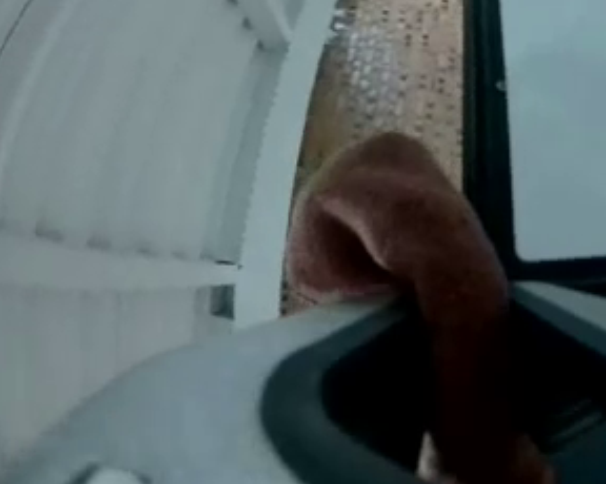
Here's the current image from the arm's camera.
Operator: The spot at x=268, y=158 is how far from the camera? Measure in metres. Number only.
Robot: 1.80
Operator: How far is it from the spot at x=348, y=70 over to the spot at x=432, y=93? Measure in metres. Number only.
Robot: 0.54
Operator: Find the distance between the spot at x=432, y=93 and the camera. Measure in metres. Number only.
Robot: 1.59
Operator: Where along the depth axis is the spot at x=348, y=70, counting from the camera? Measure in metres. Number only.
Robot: 1.75
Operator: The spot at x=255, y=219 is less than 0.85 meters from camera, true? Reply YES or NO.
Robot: NO
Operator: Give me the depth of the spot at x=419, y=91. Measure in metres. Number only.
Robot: 1.62
